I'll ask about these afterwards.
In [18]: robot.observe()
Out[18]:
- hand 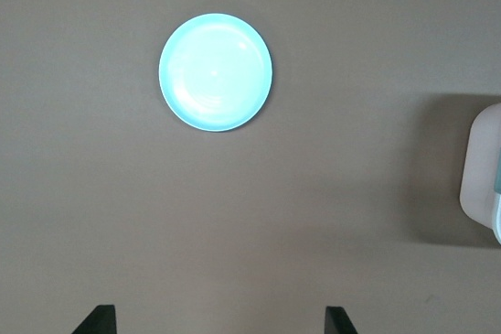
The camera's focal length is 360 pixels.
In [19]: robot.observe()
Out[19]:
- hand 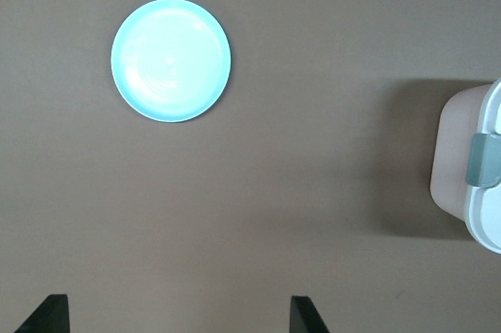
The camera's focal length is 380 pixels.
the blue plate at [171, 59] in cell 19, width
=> 18.4cm.
